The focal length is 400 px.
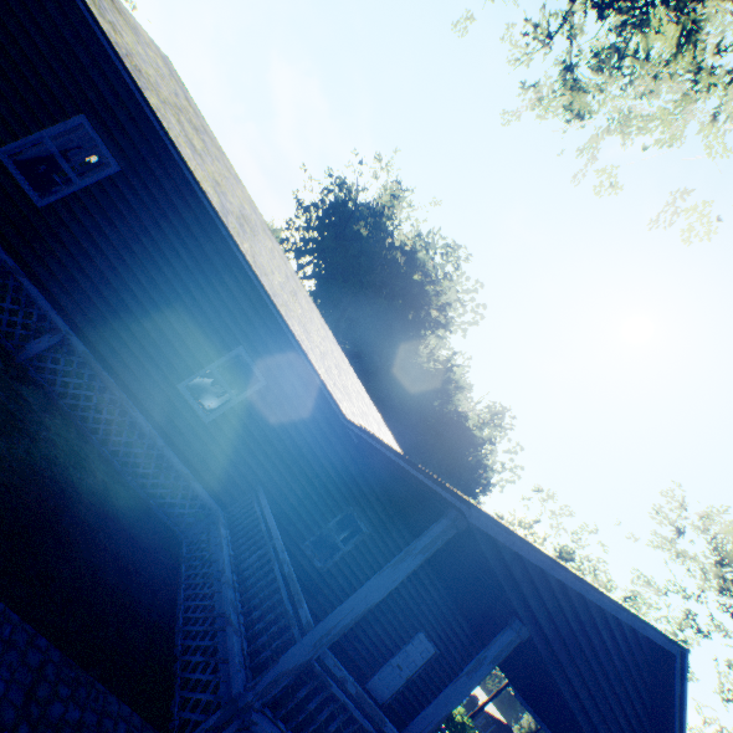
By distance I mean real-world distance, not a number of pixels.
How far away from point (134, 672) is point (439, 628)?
9.80m

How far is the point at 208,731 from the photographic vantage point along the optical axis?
176 inches

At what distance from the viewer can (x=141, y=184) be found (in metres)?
7.75

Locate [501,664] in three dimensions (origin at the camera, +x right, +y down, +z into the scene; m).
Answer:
(3.94, 8.74, 11.51)

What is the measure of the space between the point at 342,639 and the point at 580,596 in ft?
22.8

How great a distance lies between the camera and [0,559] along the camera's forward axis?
164 inches

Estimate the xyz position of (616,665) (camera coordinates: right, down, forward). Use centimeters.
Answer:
(464, 555, 732)

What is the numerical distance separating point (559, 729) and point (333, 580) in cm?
647

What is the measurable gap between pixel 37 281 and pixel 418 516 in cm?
870

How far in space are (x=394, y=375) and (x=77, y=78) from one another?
3682 centimetres

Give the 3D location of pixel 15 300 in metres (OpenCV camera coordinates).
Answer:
(-7.30, -1.37, 8.20)

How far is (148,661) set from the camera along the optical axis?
16.9ft

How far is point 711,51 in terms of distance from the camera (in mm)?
9586

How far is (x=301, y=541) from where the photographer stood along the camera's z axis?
9.95 m

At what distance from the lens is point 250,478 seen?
30.4 ft

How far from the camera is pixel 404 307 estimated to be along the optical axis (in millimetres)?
40075

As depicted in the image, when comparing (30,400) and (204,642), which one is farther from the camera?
(30,400)

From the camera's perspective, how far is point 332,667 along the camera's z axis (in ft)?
16.3

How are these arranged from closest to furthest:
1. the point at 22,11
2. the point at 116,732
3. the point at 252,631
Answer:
1. the point at 116,732
2. the point at 252,631
3. the point at 22,11

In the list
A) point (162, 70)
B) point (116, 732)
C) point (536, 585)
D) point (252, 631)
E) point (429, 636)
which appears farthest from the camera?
point (429, 636)

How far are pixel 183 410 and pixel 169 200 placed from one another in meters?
4.30

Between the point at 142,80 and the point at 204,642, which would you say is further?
the point at 142,80

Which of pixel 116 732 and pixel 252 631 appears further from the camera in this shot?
pixel 252 631
